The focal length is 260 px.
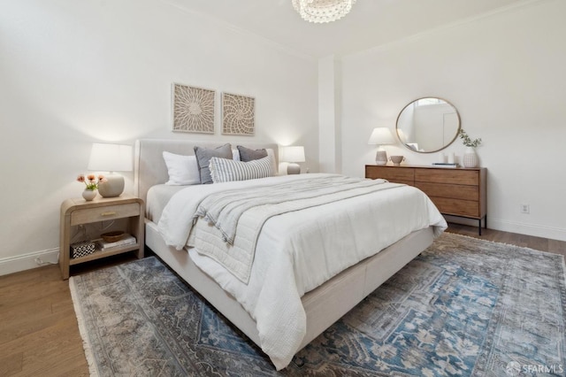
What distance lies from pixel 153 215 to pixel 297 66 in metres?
3.44

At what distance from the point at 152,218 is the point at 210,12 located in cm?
255

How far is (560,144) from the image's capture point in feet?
9.50

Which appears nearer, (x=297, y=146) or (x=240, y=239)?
(x=240, y=239)

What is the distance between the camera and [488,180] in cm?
338

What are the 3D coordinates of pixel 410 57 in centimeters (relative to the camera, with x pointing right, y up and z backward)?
(193, 199, -396)

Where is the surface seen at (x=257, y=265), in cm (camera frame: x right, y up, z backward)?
(-12, -36, -122)

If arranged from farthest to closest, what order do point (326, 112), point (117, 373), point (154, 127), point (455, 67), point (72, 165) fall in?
point (326, 112), point (455, 67), point (154, 127), point (72, 165), point (117, 373)

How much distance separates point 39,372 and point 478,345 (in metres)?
2.13

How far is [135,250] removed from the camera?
100 inches

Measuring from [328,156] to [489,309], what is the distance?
3506mm

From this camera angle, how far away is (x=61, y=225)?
6.87ft

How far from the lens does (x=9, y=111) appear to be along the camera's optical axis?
6.86 ft

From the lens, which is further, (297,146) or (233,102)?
(297,146)

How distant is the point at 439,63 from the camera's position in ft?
12.1

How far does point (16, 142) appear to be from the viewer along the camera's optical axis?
84.0 inches

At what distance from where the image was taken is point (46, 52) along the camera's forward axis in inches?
87.7

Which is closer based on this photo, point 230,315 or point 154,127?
point 230,315

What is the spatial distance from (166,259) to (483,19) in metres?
4.54

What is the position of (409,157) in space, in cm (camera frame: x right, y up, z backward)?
(198, 49, -408)

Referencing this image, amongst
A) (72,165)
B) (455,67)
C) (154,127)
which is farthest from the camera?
(455,67)

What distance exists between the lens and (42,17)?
220 cm

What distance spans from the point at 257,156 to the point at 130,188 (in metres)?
1.42
